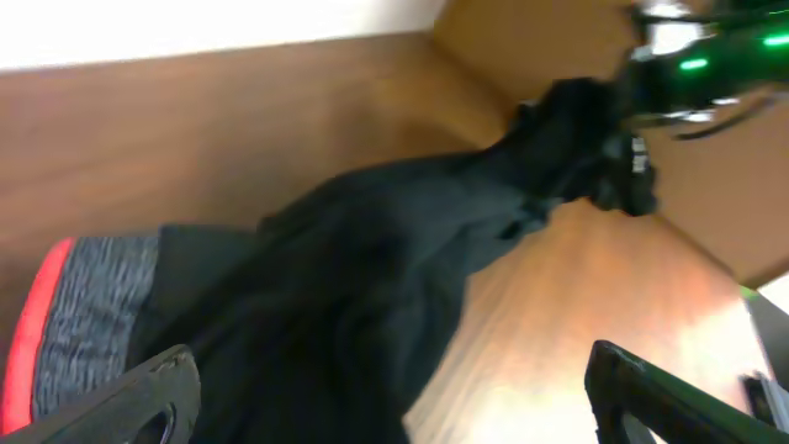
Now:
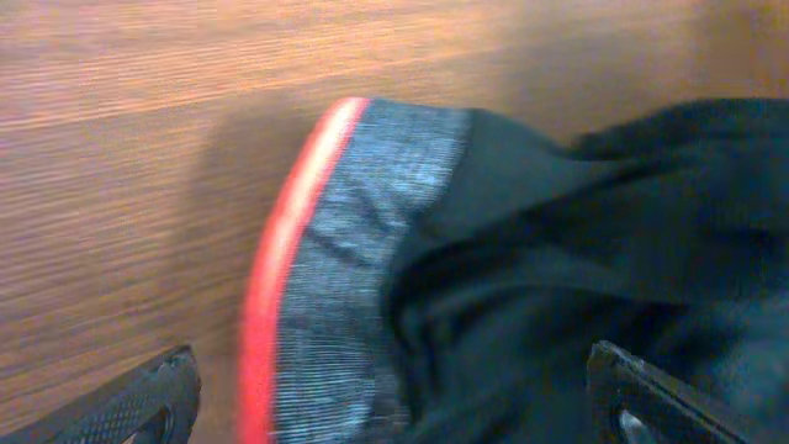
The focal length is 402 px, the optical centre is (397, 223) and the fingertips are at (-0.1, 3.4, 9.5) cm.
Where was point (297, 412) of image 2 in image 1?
out of view
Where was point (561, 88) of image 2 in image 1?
[244, 189]
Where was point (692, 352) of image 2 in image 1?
[368, 321]
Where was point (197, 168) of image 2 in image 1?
out of view
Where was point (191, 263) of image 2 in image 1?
out of view
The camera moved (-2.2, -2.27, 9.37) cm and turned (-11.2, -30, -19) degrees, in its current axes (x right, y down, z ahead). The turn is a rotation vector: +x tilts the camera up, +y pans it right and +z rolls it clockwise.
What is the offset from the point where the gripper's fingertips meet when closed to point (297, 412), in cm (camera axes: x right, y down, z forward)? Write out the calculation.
Match in image 1: out of view, so can't triangulate
Depth ≈ 12.7 cm
Right of the camera = (x - centre x) * depth / focal length = (297 - 397) * 12.7 / 402 = -3.2 cm
Down from the camera = (y - centre y) * depth / focal length = (412 - 223) * 12.7 / 402 = 6.0 cm
Offset = (right, down, depth) - fingertips = (-3.2, 6.0, 12.7) - (-0.1, 3.4, 9.5) = (-3.1, 2.6, 3.2) cm
Would the fingertips close on that exact spot? no
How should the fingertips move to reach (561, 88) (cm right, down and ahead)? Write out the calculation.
Match in image 1: (244, 189)
Lens distortion: small
With the camera's turn undone = (244, 189) rotated by (11.2, 30, 19) degrees = (490, 97)
Disparity in x = 490 - 561 = -71 px
Pixels from centre = 490 - 397 = 93 px
Depth = (focal length * move right - pixels from centre * move ahead) / disparity = (402 * (-2.2) - 93 * 9.37) / (-71) = (-884.4 - 871.41) / (-71) = -1755.81 / (-71) = 24.7 cm
Right of the camera = (x - centre x) * depth / focal length = (561 - 397) * 24.7 / 402 = 10.1 cm
Down from the camera = (y - centre y) * depth / focal length = (88 - 223) * 24.7 / 402 = -8.3 cm
Offset = (right, down, depth) - fingertips = (10.1, -8.3, 24.7) - (-0.1, 3.4, 9.5) = (10.2, -11.7, 15.2) cm
Would the fingertips close on that exact spot? no
